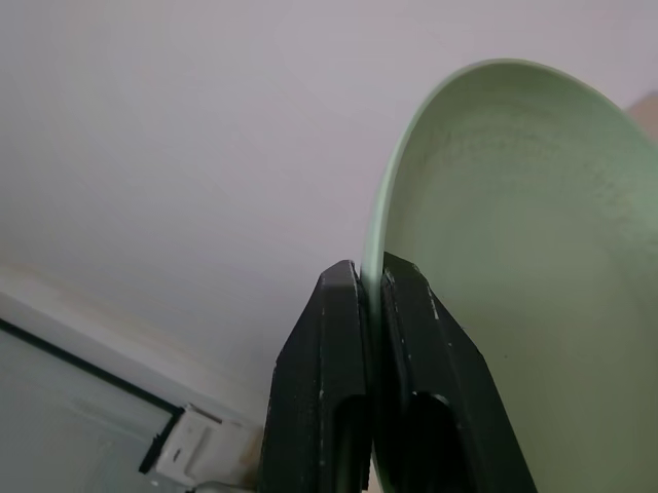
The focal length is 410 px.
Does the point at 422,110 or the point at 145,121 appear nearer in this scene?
the point at 422,110

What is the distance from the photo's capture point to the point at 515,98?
0.469ft

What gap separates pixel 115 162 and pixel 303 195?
43.2 centimetres

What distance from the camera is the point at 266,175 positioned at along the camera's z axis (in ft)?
2.59

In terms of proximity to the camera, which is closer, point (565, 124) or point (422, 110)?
point (422, 110)

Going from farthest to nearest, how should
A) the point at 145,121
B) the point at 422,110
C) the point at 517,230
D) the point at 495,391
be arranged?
the point at 145,121 → the point at 517,230 → the point at 422,110 → the point at 495,391

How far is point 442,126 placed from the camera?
0.13m

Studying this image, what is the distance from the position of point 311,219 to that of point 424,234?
71.3 centimetres

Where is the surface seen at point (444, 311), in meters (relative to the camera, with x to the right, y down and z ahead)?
(0.022, 0.012, 0.072)

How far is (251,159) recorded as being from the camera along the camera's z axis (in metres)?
0.78

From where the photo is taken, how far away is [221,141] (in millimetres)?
773

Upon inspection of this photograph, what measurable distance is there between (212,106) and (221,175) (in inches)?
5.49

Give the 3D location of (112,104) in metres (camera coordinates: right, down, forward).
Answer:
(-0.404, -0.273, 0.776)

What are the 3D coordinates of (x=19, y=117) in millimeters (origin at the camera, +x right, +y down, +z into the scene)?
(-649, -275, 861)

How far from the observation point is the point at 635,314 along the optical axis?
17.0 centimetres

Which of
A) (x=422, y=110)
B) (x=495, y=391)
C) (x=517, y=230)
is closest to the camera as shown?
(x=495, y=391)

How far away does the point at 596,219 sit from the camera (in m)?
0.17

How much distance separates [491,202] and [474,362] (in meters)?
0.10

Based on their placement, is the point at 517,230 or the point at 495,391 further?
the point at 517,230

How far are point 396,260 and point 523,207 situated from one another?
0.10 m

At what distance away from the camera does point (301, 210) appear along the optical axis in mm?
824

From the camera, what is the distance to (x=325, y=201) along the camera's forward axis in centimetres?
79.1
